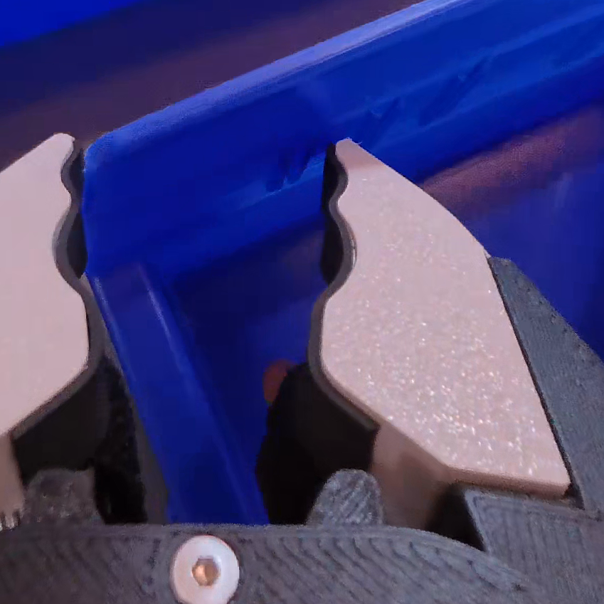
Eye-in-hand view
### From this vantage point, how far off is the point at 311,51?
approximately 10.9 cm

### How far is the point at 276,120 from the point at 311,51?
approximately 1.8 cm

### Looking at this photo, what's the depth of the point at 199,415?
approximately 14.9 cm

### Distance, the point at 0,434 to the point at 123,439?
approximately 12.1 cm

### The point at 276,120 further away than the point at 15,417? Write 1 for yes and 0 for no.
1

